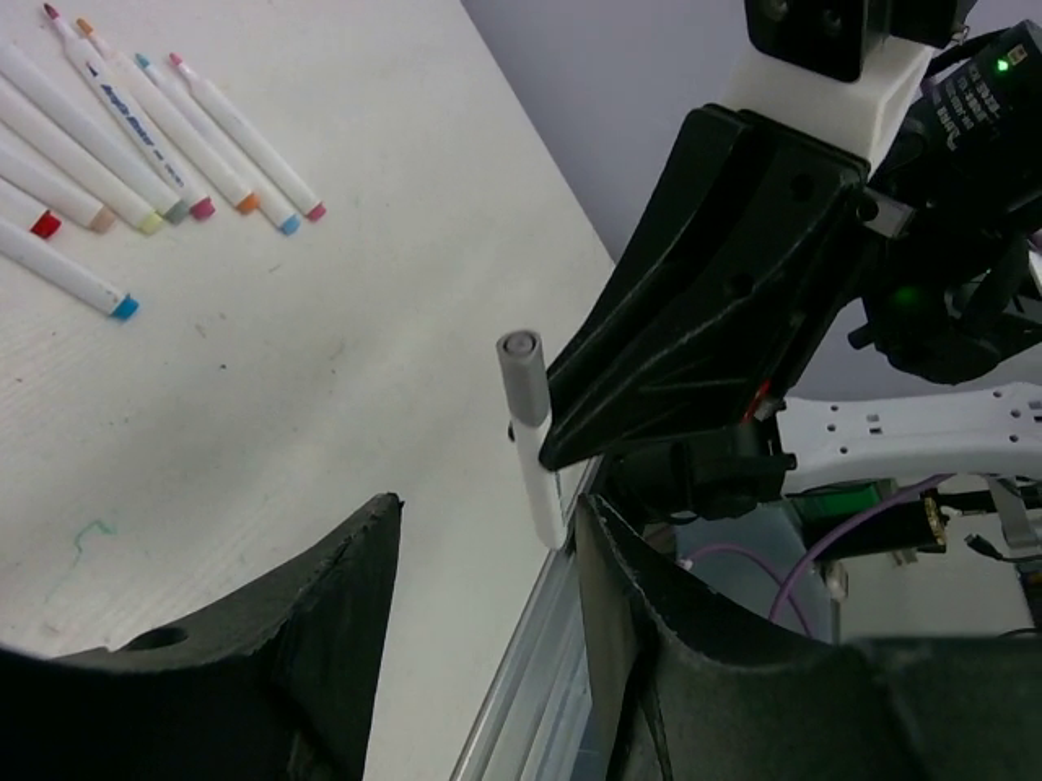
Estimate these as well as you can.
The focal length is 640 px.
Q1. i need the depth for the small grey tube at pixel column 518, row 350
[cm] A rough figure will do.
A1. 17 cm.

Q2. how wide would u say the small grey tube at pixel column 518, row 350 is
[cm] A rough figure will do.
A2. 1 cm.

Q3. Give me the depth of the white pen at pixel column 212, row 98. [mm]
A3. 351 mm.

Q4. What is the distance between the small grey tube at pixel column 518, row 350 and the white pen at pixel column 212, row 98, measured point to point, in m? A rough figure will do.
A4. 0.29 m.

